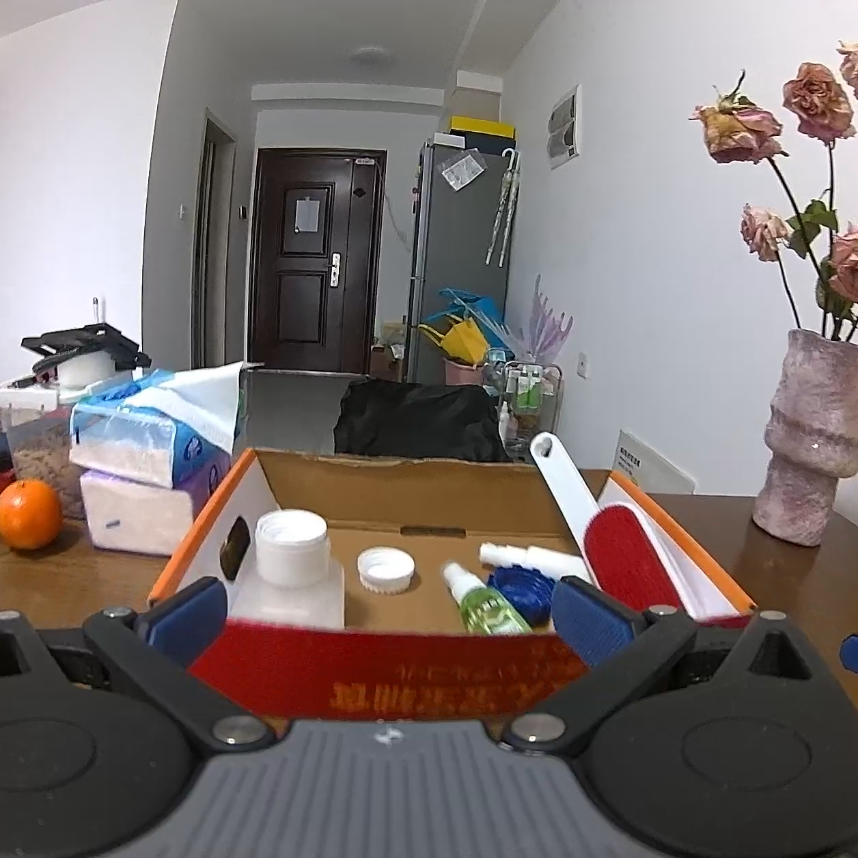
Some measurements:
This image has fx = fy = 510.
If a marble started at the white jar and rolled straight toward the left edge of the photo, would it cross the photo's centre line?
no

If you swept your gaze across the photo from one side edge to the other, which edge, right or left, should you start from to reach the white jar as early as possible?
left

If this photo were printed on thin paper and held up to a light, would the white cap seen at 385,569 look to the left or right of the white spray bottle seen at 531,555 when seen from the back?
right

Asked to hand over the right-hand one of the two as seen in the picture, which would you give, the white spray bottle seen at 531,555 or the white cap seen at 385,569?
the white spray bottle

